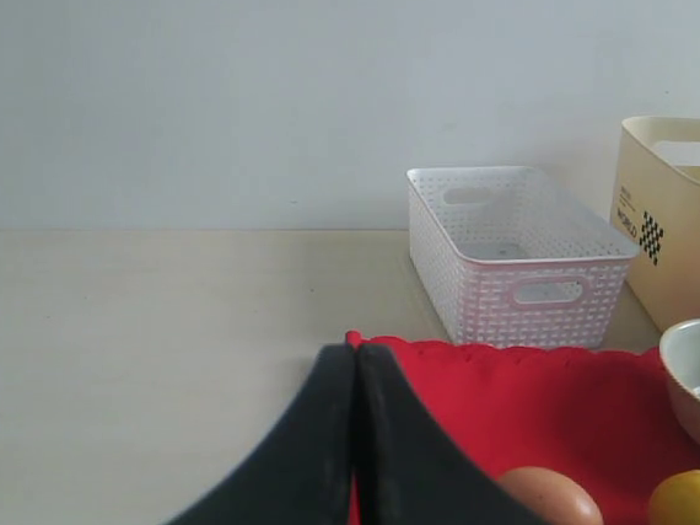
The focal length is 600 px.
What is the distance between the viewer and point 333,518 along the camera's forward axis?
0.215ft

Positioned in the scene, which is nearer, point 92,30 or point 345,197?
point 92,30

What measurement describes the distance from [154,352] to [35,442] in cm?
10.9

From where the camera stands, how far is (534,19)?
0.61 m

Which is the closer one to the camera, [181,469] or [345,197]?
[181,469]

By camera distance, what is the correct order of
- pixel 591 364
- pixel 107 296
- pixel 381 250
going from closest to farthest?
pixel 591 364 → pixel 107 296 → pixel 381 250

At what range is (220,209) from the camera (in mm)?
695

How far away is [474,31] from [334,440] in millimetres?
608

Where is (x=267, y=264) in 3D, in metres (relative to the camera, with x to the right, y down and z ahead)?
(-0.086, 0.002, 0.631)

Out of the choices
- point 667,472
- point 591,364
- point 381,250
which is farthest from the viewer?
point 381,250

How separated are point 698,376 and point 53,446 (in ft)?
1.46

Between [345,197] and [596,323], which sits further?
[345,197]

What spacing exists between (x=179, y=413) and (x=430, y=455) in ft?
1.27

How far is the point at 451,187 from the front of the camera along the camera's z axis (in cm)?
64.3

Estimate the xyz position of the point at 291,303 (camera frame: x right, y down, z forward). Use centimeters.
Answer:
(-5.4, 3.8, 56.6)

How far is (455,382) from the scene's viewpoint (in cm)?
45.3

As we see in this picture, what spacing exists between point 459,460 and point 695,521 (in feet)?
0.95

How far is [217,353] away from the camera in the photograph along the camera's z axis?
1.628ft

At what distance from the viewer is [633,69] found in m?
0.64

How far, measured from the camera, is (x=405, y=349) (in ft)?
1.55

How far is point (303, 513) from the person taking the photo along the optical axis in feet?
0.22

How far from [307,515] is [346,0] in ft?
1.98

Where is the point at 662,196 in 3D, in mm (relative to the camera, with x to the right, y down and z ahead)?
(263, -56, 508)
